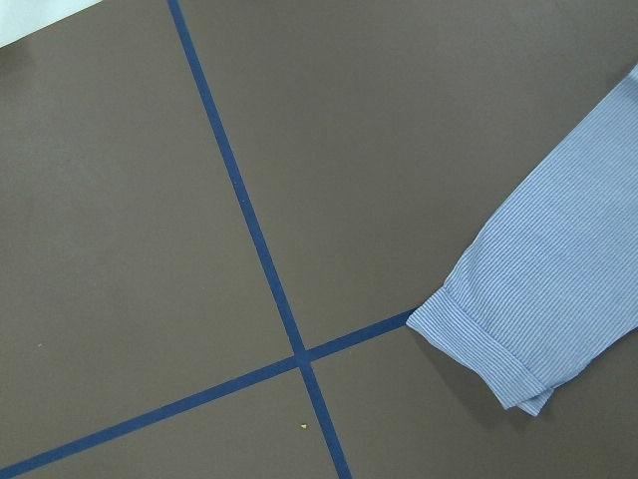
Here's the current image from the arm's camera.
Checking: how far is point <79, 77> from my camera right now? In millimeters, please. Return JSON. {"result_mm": 450}
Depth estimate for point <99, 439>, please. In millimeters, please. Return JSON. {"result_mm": 389}
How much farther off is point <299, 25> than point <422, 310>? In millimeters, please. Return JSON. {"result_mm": 61}
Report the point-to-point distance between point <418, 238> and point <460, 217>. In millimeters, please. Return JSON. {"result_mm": 39}
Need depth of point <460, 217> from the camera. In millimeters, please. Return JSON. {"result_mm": 385}
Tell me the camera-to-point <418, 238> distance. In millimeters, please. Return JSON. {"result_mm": 386}
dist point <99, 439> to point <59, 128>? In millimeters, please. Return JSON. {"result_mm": 287}
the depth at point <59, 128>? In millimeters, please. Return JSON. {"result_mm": 443}
